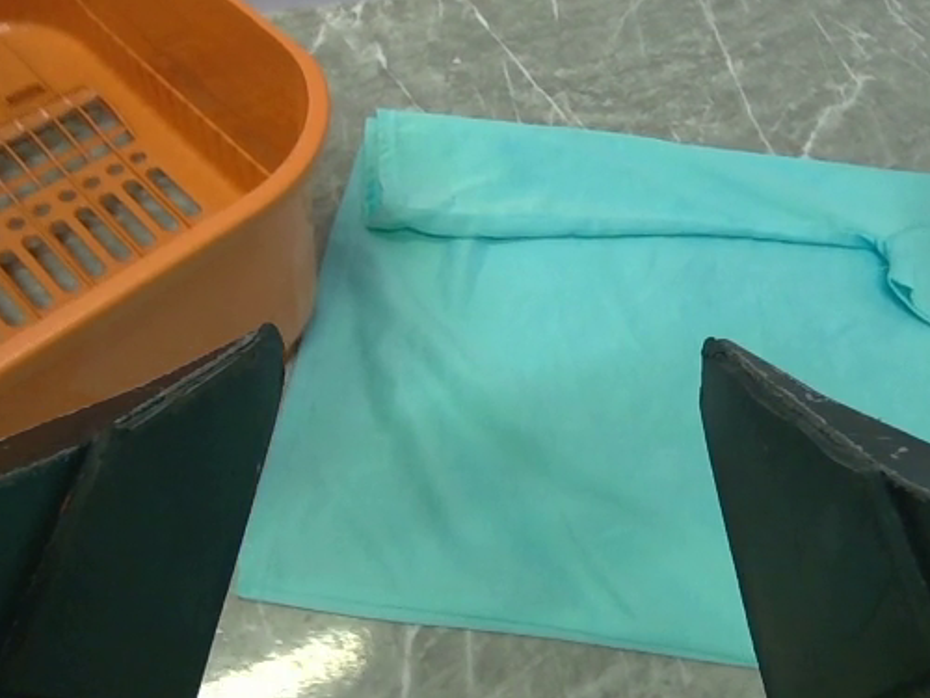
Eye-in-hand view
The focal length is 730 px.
Nearest to the fingers out of the basket located at (x=125, y=131) and the teal cloth located at (x=490, y=455)? Reply in plain English.
Comparing distances from the fingertips to the basket located at (x=125, y=131) and to the teal cloth located at (x=490, y=455), the shorter one belongs to the teal cloth.
